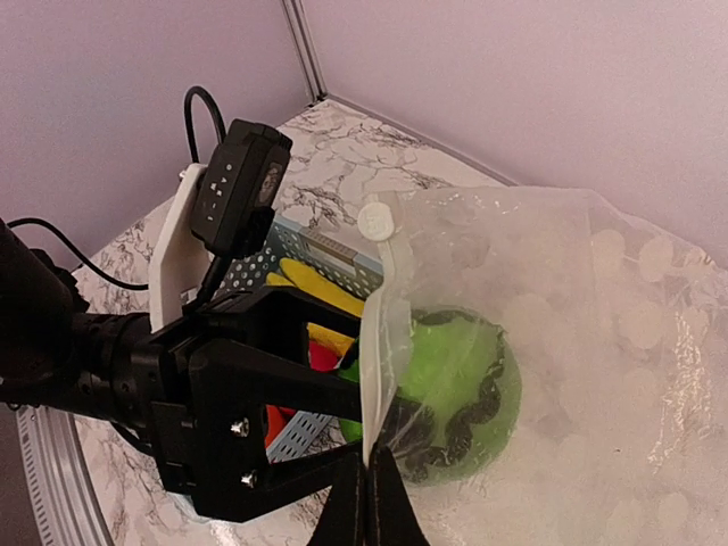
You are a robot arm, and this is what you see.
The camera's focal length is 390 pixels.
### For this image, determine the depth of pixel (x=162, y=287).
Around 13.7 centimetres

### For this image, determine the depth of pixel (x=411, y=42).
Around 53.3 centimetres

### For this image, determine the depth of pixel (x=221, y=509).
Around 11.3 centimetres

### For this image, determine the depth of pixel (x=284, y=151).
Around 15.8 centimetres

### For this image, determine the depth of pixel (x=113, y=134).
Around 61.1 centimetres

